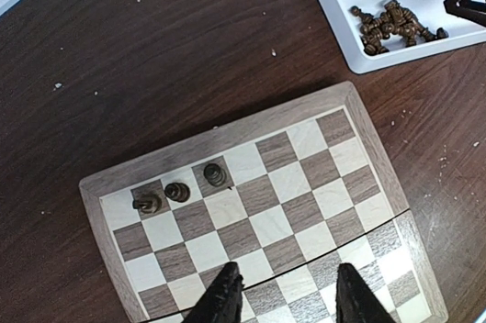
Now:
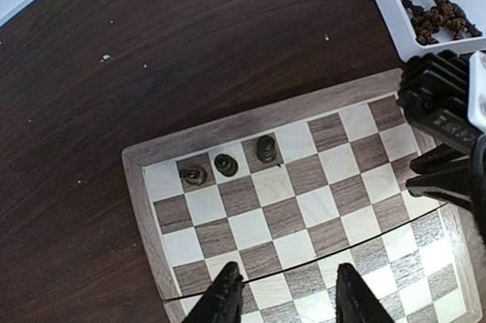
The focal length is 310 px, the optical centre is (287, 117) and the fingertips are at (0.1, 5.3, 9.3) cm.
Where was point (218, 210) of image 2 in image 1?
[175, 235]
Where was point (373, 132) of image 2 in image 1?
[322, 148]
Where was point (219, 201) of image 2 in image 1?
[175, 226]
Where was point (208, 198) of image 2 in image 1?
[164, 224]
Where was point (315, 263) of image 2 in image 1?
[273, 281]
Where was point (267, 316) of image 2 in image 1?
out of view
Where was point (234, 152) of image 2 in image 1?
[185, 178]
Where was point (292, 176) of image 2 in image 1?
[244, 198]
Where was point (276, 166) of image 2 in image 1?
[226, 189]
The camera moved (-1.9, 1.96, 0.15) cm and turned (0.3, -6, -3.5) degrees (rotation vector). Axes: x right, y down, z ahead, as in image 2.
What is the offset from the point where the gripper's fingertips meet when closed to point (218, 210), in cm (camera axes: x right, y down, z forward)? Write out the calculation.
Match in image 1: (175, 235)
Lens distortion: too large to triangulate
Depth by eye ≈ 25.2 cm
Right of the camera ≈ -5.9 cm
Down from the camera ≈ 8.0 cm
Offset = (right, down, depth) − fingertips = (-5.9, 8.0, 25.2) − (0.1, 5.3, 9.3) = (-6.0, 2.7, 15.9) cm
Between the fingers? no
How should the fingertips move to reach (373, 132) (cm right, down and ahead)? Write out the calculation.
Match in image 1: (322, 148)
Lens distortion: small
Without the rotation = (322, 148) rotated by (-0.3, 6, 3.5) degrees = (353, 153)
Disparity in y = 153 − 132 = 21 px
Pixels from centre = 153 − 117 = 36 px
Depth = (focal length × move down − pixels from centre × move ahead) / disparity = (310 × 1.96 − 36 × 0.15) / 21 = (607.6 − 5.4) / 21 = 602.2 / 21 = 28.7 cm
Right of the camera ≈ 8.2 cm
Down from the camera ≈ 1.5 cm
Offset = (right, down, depth) − fingertips = (8.2, 1.5, 28.7) − (0.1, 5.3, 9.3) = (8.1, -3.8, 19.4) cm
Between the fingers? no
